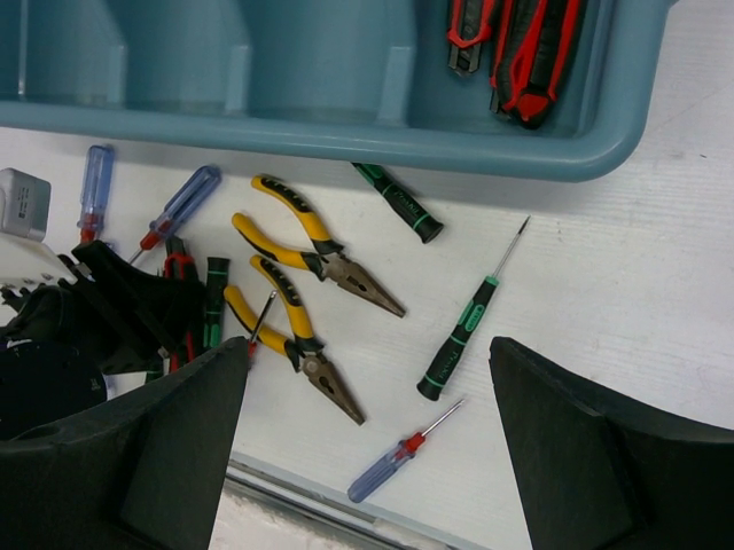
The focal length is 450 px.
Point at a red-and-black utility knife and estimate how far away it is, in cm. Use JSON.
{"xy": [539, 31], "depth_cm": 25.7}
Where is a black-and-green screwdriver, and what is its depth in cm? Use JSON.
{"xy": [447, 358], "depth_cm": 31.9}
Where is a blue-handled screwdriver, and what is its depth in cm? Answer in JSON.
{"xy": [401, 453], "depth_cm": 33.9}
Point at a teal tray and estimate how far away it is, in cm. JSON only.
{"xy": [325, 79], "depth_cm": 34.0}
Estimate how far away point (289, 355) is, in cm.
36.5
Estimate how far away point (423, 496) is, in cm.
34.7
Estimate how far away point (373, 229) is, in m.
0.345
